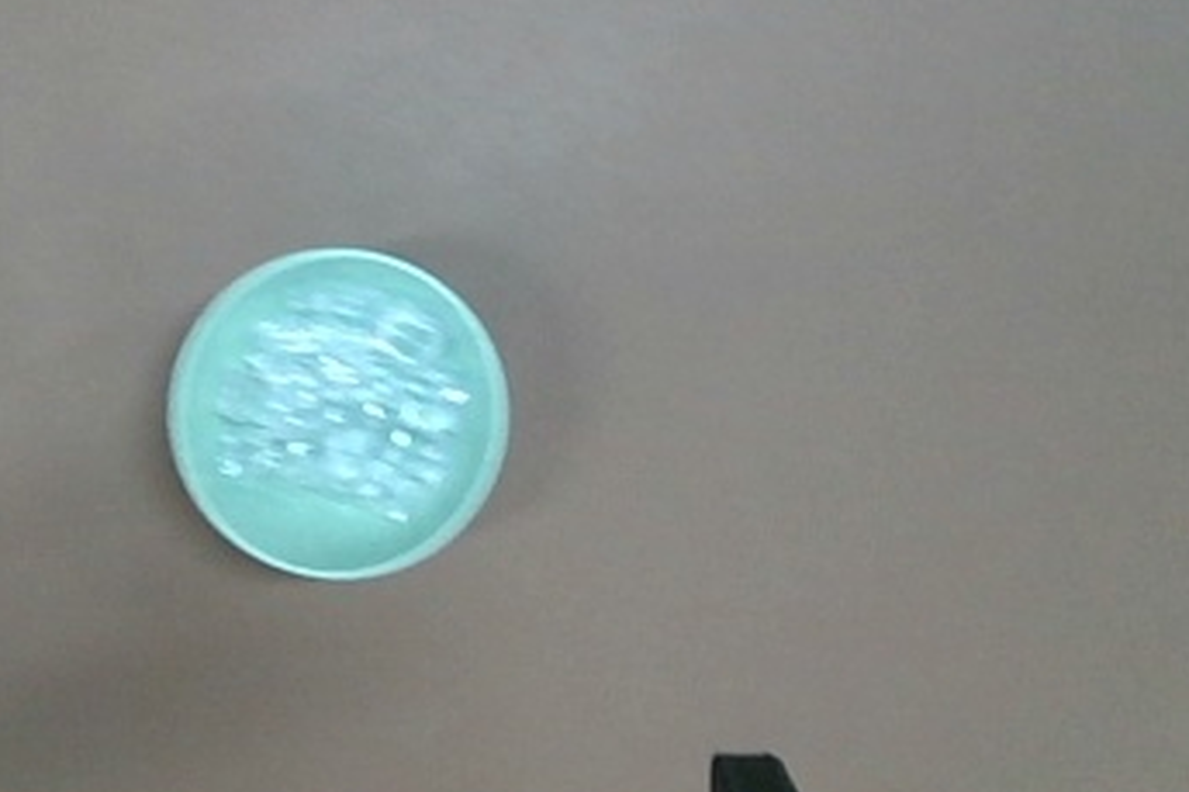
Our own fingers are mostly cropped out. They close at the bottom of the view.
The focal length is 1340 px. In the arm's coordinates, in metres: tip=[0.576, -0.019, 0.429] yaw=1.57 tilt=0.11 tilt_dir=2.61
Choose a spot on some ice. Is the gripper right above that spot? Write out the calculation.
Ice: pixel (336, 402)
Going straight down, the gripper lands at: (318, 418)
Gap right in the picture ≈ 0.008 m
Gap up in the picture ≈ 0.006 m
Picture right, in the arm's axes = (cos(yaw), sin(yaw)) = (cos(1.57), sin(1.57)) = (0.001, 1.000)
Picture up, in the arm's axes = (-sin(yaw), cos(yaw)) = (-1.000, 0.001)
Move = gap right * picture right + gap up * picture up = 0.008 * (0.001, 1.000) + 0.006 * (-1.000, 0.001) = (-0.006, 0.008) m
Target = tip + move = (0.576, -0.019) + (-0.006, 0.008) = (0.570, -0.011) m
Distance to move = sqrt((-0.006)^2 + 0.008^2) = 0.010 m
Lined up (within 0.02 m)? 0.010 < 0.02, so yes
